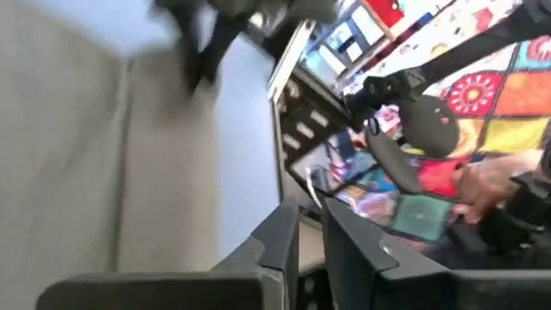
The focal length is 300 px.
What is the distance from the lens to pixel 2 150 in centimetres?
16.6

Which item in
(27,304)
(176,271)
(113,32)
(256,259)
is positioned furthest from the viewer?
(113,32)

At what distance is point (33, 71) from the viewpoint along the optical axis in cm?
20.7

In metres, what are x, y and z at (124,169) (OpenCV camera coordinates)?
(-0.108, 0.010, 0.213)

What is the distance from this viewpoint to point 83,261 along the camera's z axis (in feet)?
0.532

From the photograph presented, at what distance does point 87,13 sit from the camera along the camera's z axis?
0.279 metres

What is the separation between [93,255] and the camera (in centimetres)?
16.7

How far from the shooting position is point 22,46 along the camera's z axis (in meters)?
0.212

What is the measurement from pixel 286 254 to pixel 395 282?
2.3 centimetres

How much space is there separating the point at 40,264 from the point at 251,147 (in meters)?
0.230

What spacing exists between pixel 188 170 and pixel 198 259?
78 mm

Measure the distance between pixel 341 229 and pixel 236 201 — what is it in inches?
8.13

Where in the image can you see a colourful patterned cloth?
(499, 95)

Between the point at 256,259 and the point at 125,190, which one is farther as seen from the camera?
the point at 125,190

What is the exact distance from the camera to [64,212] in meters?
0.169

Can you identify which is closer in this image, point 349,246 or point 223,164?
point 349,246

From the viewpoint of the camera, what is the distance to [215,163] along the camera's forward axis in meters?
0.287

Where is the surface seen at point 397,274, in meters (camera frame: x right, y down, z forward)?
(0.023, 0.023, 0.055)
